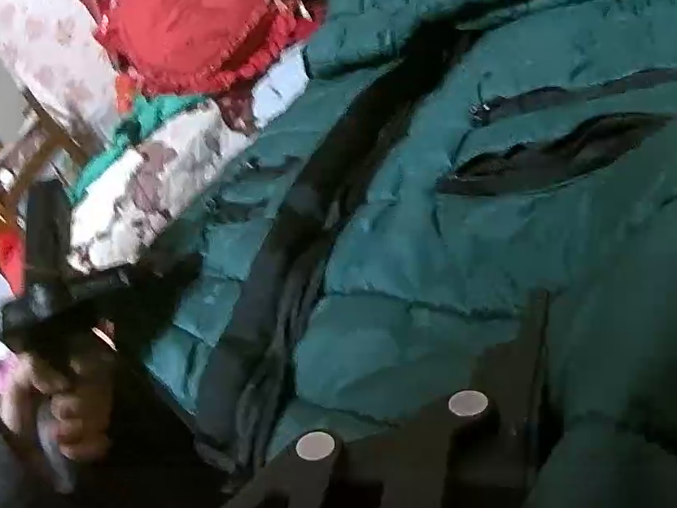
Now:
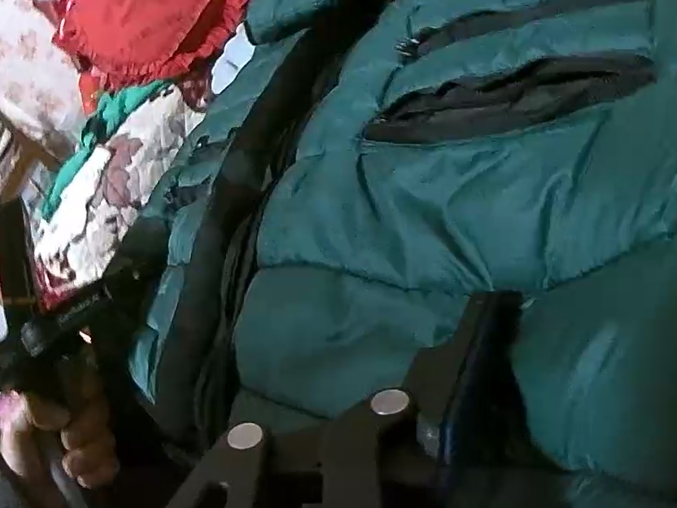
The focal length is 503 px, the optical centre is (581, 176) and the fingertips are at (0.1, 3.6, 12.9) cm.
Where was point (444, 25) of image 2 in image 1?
[515, 96]
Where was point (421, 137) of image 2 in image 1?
[488, 190]
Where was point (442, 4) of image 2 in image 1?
[511, 74]
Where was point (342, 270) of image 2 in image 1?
[413, 302]
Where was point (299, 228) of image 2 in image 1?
[373, 263]
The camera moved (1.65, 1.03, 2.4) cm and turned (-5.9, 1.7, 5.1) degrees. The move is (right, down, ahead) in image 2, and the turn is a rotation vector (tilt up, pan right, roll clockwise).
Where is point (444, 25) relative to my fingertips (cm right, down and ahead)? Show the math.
Match in image 1: (515, 96)
Lens distortion: too large to triangulate
Depth by eye ≈ 20.9 cm
Right of the camera ≈ -6.0 cm
Down from the camera ≈ -6.7 cm
Offset = (right, down, depth) - fingertips = (-6.0, -6.7, 20.9) - (0.1, 3.6, 12.9) = (-6.1, -10.3, 8.0) cm
Between the fingers? no
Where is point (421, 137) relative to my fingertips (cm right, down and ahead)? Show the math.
Match in image 1: (488, 190)
Lens distortion: too large to triangulate
Depth by eye ≈ 16.3 cm
Right of the camera ≈ -5.4 cm
Down from the camera ≈ -1.3 cm
Offset = (right, down, depth) - fingertips = (-5.4, -1.3, 16.3) - (0.1, 3.6, 12.9) = (-5.5, -4.9, 3.4) cm
Between the fingers? no
